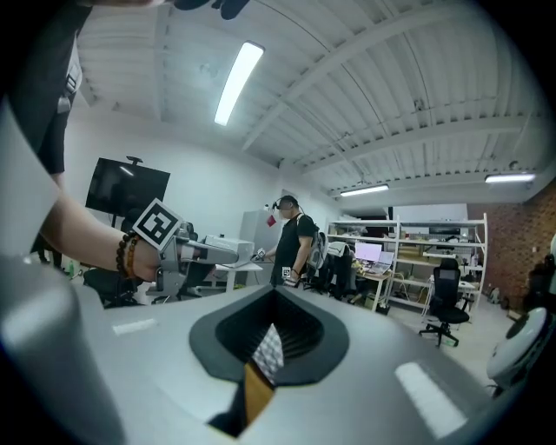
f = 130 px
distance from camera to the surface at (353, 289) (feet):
6.0
